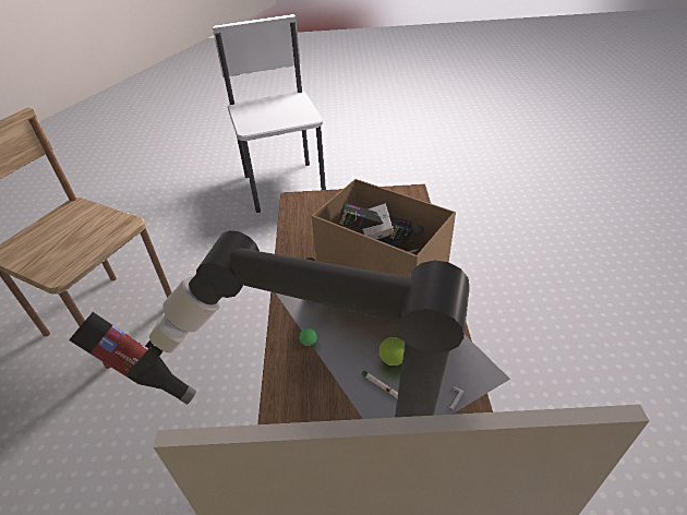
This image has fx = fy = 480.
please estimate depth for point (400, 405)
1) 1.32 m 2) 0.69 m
2
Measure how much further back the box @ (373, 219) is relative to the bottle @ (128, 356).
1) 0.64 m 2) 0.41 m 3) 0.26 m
2
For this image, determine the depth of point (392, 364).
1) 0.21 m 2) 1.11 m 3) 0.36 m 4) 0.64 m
2
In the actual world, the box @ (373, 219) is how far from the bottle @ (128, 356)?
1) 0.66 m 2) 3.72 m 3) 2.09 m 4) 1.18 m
1
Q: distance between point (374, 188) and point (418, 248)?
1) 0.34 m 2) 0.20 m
2
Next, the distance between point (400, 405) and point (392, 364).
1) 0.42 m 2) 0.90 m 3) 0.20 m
1
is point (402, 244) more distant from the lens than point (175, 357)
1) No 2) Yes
1
